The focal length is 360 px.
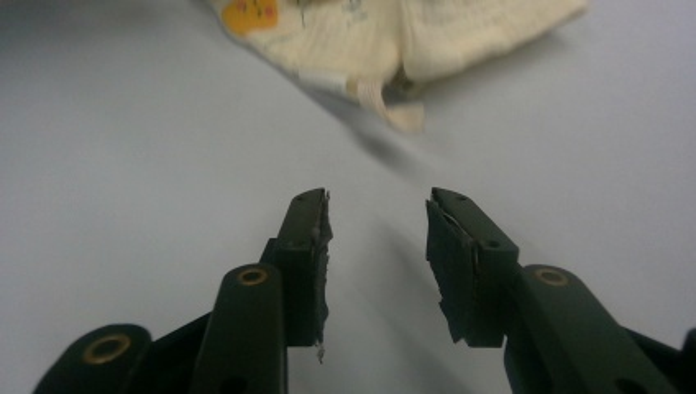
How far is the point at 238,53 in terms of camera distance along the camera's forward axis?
7.05 inches

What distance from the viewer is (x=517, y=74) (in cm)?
16.1

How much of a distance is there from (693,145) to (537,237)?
0.256 feet

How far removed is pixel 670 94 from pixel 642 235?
73mm

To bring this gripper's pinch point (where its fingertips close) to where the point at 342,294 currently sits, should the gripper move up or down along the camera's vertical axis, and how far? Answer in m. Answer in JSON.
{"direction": "down", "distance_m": 0.026}

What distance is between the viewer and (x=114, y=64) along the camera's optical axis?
7.09 inches

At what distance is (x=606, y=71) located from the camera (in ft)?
0.523

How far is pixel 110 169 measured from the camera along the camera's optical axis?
0.492ft

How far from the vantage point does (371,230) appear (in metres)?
0.130

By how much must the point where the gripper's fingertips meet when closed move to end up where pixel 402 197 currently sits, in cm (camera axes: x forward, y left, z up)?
(2.3, -1.2, 0.6)

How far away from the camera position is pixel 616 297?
0.376ft

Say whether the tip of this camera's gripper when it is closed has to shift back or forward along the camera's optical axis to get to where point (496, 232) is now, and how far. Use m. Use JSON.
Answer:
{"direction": "back", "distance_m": 0.036}

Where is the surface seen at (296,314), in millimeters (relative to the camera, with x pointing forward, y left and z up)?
(72, 10, -24)

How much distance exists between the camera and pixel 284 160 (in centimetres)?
14.7

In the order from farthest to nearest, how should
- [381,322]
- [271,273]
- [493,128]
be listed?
[493,128] > [381,322] > [271,273]

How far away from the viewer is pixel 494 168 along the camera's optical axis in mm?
139

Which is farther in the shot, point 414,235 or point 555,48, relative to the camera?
point 555,48

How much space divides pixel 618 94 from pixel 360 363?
0.506 ft

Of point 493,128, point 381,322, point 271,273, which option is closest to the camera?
point 271,273

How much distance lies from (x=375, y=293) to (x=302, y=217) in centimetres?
4.7

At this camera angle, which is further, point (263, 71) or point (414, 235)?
point (263, 71)

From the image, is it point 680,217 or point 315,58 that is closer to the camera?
point 680,217

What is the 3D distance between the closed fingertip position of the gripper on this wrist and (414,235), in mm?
23

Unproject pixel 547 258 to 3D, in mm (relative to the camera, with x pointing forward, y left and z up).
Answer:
(122, -68, -21)

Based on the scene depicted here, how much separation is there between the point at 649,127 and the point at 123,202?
0.215m

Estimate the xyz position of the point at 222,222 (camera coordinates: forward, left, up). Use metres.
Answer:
(0.136, 0.048, -0.010)

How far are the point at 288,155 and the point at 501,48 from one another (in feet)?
0.365
